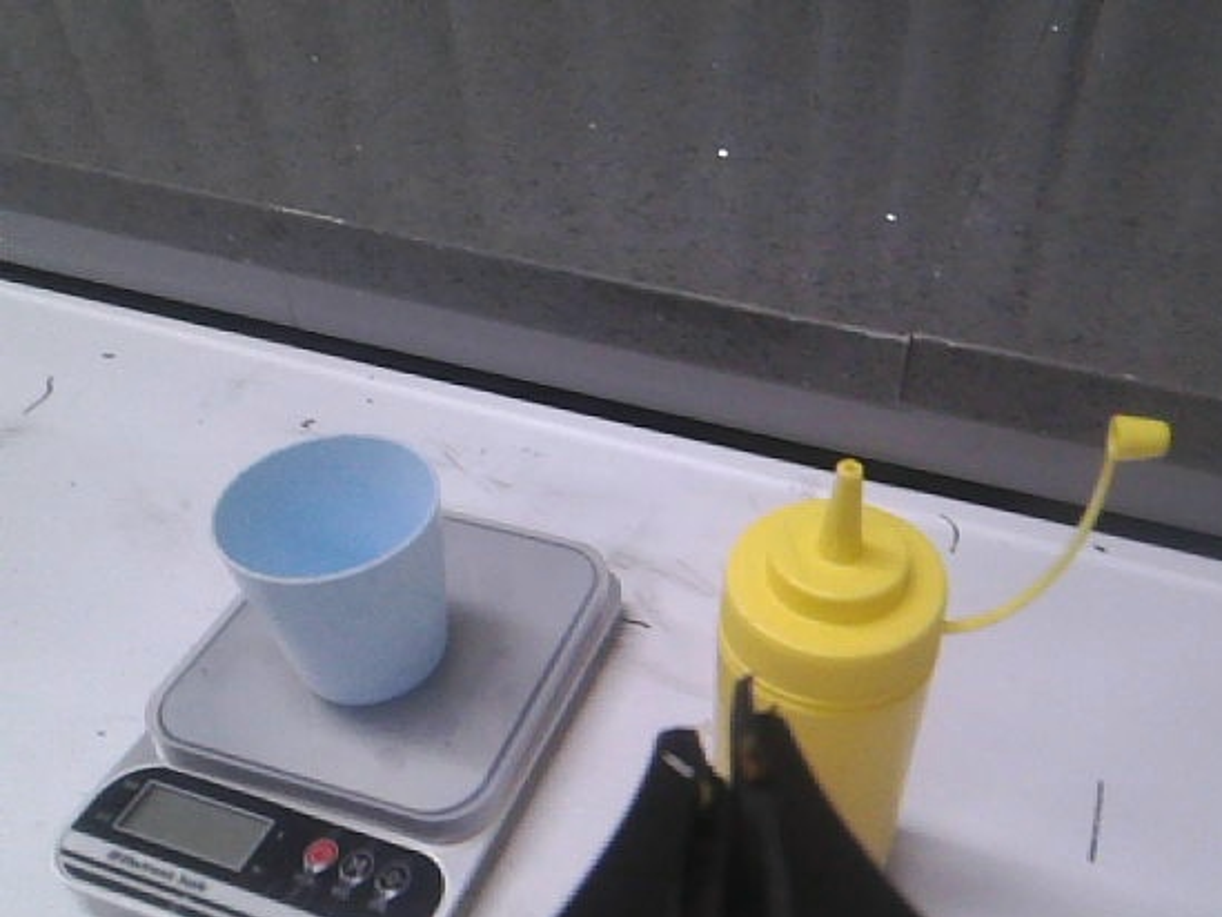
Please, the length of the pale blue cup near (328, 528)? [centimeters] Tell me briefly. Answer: 9.6 centimeters end to end.
